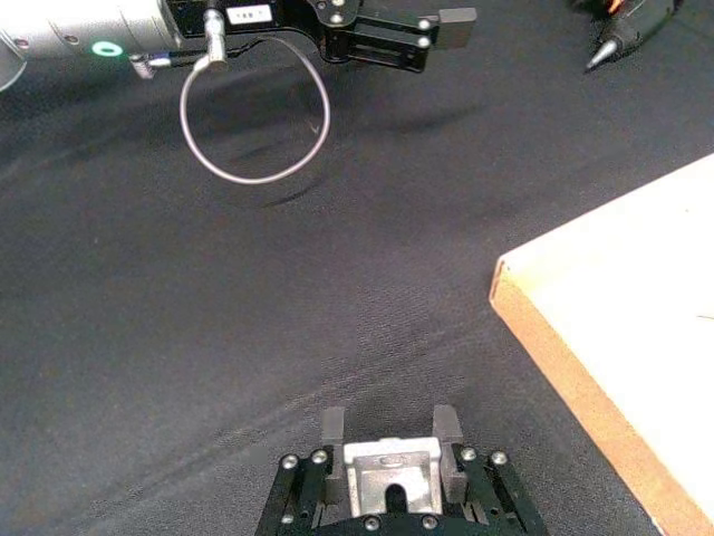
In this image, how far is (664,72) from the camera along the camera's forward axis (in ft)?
1.047

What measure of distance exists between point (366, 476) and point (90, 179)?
28.8 centimetres

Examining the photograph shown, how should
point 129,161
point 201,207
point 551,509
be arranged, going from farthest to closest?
point 129,161 → point 201,207 → point 551,509

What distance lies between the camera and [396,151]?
30.1 centimetres

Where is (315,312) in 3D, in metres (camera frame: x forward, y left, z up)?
(0.240, 0.022, -0.024)

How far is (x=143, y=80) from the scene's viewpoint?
37.4 cm

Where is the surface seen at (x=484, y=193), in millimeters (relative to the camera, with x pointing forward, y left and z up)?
(275, -80, 47)

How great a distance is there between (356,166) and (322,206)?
0.039 meters

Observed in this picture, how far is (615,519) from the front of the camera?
17.4 cm

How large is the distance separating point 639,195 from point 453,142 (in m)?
0.125

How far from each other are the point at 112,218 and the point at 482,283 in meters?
0.242

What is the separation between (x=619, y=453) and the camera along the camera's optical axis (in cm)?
17.3

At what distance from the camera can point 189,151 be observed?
32.1cm

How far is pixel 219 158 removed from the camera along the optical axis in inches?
12.33

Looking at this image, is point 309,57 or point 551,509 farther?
point 309,57

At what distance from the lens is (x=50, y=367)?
0.782ft

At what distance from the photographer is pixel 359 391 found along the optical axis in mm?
214

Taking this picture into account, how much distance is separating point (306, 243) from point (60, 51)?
156 mm

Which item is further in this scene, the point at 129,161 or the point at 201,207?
the point at 129,161

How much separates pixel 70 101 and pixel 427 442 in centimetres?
40.0

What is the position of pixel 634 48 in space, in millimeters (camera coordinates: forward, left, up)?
(329, -210, 166)

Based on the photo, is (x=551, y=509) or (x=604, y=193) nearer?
(x=551, y=509)

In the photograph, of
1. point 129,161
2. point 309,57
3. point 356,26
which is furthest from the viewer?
point 309,57
